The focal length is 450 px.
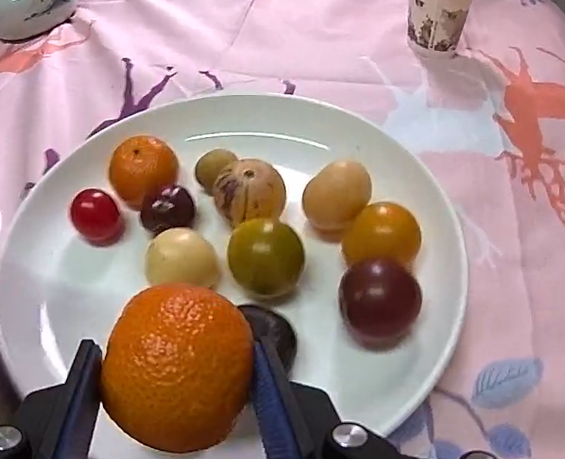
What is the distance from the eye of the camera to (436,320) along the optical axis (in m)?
0.205

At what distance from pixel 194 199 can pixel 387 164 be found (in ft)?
0.392

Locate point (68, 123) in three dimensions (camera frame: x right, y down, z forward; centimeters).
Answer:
(-18.3, -9.5, 35.5)

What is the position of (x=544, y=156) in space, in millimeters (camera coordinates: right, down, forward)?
(210, -56, 311)

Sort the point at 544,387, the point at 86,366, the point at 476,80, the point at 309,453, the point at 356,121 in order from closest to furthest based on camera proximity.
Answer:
the point at 309,453
the point at 86,366
the point at 544,387
the point at 356,121
the point at 476,80

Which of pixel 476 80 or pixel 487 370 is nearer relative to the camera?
pixel 487 370

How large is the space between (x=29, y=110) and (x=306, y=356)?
342 mm

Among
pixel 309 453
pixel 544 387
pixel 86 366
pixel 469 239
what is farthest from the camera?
pixel 469 239

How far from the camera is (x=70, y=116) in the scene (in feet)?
1.190

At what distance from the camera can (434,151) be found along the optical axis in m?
0.313

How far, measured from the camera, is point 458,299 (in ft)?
0.667

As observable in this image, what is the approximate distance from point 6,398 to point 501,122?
389mm

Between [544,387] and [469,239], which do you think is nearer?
[544,387]

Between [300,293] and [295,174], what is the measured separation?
88mm

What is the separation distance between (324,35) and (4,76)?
0.364 metres

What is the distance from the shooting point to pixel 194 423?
99 millimetres

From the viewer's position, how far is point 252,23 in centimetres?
46.2

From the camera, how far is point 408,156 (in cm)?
26.6

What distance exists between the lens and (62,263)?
0.806 feet

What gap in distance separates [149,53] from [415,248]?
1.130 ft

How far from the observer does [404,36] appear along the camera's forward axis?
434 millimetres

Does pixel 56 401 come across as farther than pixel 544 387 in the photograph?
No

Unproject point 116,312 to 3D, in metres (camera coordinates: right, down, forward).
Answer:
(-0.088, 0.045, 0.228)
